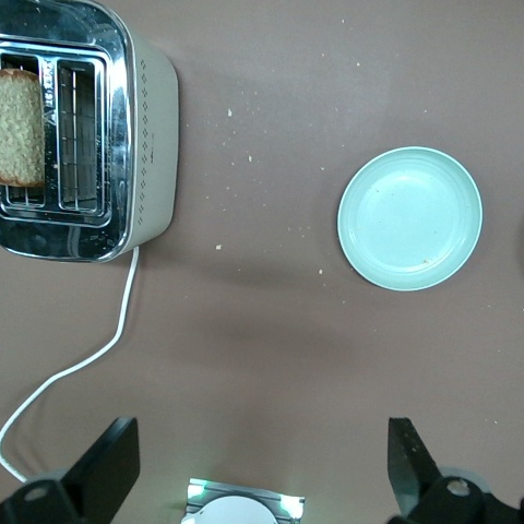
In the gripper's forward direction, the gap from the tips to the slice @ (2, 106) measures 23 centimetres.
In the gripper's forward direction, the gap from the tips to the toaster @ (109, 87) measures 25 centimetres.
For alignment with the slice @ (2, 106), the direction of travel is left.
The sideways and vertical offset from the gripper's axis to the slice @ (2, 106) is 25 centimetres to the left and 19 centimetres up.
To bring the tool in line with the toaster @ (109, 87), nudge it left.
